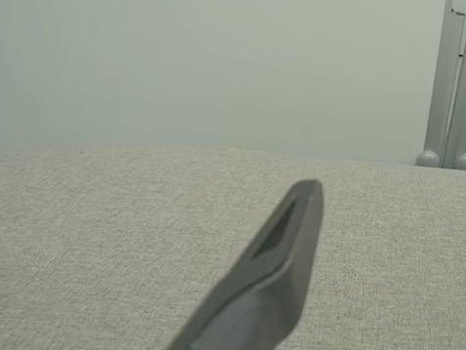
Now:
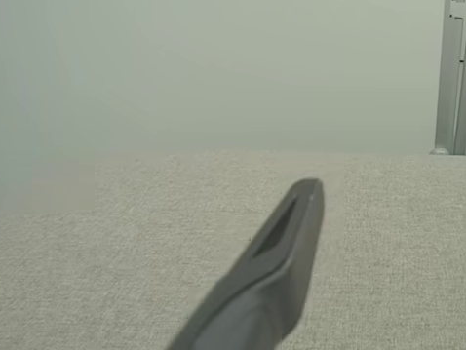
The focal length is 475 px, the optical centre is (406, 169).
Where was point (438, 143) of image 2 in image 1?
[428, 142]
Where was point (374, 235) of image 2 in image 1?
[346, 273]
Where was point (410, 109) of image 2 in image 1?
[400, 109]
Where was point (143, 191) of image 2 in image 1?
[78, 194]
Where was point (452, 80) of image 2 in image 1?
[448, 81]
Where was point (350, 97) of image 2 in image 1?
[335, 90]
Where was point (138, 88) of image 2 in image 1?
[102, 63]
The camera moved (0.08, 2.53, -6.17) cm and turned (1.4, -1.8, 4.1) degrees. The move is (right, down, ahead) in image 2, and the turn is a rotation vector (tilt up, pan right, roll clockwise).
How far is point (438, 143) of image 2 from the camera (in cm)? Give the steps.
In image 1: (428, 142)
Lens distortion: small
With the camera's turn undone = (428, 142) rotated by (-1.4, 1.8, -4.1) degrees = (441, 152)
Disparity in y = 152 - 143 = 9 px, too small to triangulate
Depth by eye ≈ 86.0 cm
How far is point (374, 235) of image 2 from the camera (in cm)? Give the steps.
In image 1: (346, 273)
Lens distortion: small
With the camera's turn undone = (346, 273) rotated by (-1.4, 1.8, -4.1) degrees = (369, 288)
Disparity in y = 288 - 235 = 53 px
Pixels from centre = 288 - 169 = 119 px
Depth = (focal length · move down - pixels from centre · move ahead) / disparity = (475 · 2.53 - 119 · (-6.17)) / 53 = (1201.75 - (-734.23)) / 53 = 1935.98 / 53 = 36.5 cm
